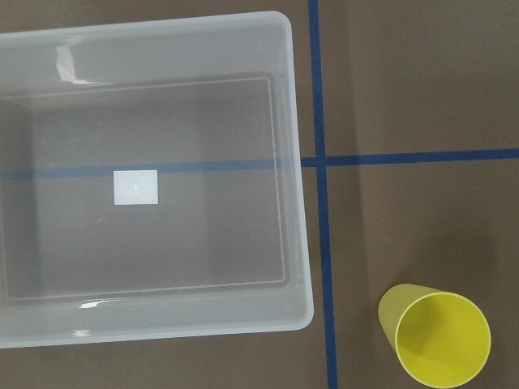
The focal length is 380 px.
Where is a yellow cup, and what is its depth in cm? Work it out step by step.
Position in the image: (436, 330)
Edge pixels: (396, 352), (478, 308)
Size in pixels = √((478 − 396)² + (352 − 308)²) = 93 px
Physical size ≈ 9.0 cm
Depth = focal length × physical size ÷ size in pixels = 380 × 9.0 ÷ 93 = 36.8 cm
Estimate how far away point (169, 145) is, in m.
0.42
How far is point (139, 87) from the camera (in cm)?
42.1
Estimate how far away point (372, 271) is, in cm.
38.9
